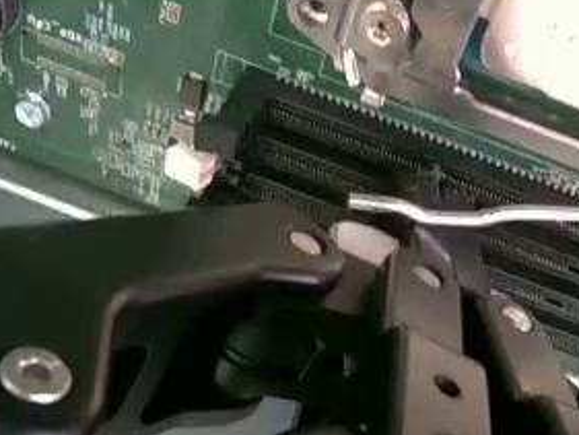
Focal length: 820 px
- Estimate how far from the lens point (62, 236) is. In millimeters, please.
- 96 millimeters.
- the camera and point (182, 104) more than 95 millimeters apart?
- yep
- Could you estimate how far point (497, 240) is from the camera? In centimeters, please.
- Depth: 16.1 centimeters.
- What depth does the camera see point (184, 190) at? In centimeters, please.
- Close to 18.2 centimeters.
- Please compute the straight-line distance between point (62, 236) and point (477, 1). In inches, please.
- I'd say 2.8 inches.
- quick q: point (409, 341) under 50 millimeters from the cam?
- nope
